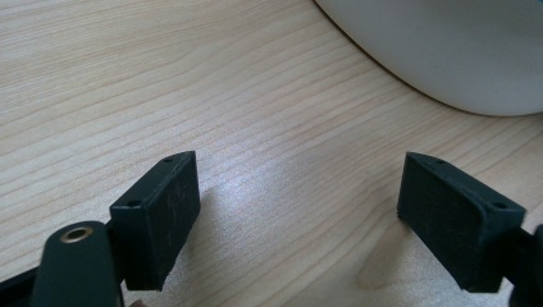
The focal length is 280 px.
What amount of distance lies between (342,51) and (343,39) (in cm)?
1.0

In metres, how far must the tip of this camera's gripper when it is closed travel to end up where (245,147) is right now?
0.02

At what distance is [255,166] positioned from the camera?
11.2cm

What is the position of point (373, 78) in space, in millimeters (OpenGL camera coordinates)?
(50, 37, -136)

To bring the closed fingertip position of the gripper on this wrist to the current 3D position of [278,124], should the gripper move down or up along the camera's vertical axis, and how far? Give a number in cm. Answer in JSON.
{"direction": "up", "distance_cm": 2.0}

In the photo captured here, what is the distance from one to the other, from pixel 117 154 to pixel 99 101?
0.03 m

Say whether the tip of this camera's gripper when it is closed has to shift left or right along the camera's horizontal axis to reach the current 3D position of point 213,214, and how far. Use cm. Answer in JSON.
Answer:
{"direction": "left", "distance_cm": 3.1}

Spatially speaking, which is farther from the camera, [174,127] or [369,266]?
[174,127]

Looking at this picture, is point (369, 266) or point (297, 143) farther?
point (297, 143)

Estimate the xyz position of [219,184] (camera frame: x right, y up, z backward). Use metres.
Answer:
(-0.020, -0.012, -0.108)

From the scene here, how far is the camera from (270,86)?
0.13 meters

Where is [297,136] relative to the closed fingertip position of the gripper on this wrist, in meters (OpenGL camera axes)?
(0.002, 0.015, -0.006)

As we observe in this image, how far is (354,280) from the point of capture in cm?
9.2

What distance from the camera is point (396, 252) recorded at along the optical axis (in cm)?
9.6

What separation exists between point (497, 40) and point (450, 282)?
0.08 meters

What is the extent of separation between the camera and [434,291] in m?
0.09

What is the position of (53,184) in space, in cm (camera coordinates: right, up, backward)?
(-8.5, -1.2, -10.7)

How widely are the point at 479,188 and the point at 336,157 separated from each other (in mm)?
53

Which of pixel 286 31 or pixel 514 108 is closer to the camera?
pixel 514 108

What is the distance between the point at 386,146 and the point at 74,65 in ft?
0.51

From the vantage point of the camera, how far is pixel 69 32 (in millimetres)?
150

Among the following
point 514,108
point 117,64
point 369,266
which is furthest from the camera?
point 117,64

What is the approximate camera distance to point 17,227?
0.327ft

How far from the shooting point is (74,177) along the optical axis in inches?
4.29

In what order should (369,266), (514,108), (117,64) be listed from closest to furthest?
1. (369,266)
2. (514,108)
3. (117,64)

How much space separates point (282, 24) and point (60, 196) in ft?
0.44

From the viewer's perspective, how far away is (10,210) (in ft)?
0.34
